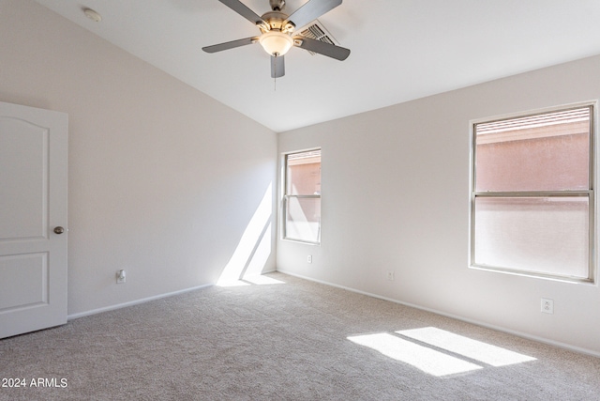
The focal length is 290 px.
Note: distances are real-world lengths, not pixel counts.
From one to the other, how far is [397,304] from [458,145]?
1.96 metres

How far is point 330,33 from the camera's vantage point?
2.59 metres

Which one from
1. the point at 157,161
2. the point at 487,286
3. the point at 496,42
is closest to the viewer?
the point at 496,42

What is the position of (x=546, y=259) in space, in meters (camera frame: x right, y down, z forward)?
(2.25, 0.54, 2.63)

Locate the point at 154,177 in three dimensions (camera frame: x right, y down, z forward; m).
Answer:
(-1.80, -0.29, 3.55)

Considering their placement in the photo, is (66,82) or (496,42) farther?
(66,82)

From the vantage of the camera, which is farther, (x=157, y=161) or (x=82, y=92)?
(x=157, y=161)

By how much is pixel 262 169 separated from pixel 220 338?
9.20ft

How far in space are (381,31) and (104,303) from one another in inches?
154

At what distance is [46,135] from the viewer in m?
2.70

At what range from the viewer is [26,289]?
2604 millimetres

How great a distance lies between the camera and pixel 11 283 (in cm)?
254

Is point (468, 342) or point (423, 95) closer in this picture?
point (468, 342)

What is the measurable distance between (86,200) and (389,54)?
343cm

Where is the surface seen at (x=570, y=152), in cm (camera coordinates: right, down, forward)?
(238, -42, 253)

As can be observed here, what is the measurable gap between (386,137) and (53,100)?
3624 millimetres

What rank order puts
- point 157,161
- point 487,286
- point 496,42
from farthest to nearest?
point 157,161, point 487,286, point 496,42

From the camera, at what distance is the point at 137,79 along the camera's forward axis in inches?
134

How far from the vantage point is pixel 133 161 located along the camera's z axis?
338 centimetres

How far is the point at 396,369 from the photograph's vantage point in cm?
213

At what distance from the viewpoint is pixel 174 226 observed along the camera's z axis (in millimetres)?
3727

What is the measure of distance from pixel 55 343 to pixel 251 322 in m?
1.65

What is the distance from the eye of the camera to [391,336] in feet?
8.69
